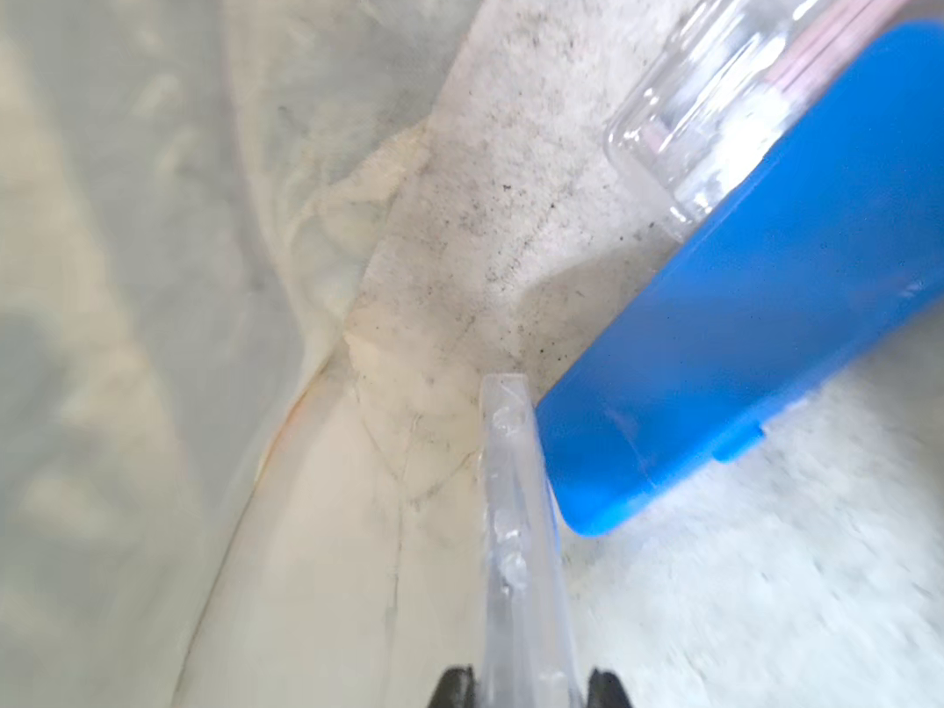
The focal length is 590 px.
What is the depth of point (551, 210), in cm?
18.7
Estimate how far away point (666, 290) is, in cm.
14.4
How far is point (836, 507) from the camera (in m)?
0.14
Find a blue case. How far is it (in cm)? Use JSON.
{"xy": [921, 169], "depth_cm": 10.6}
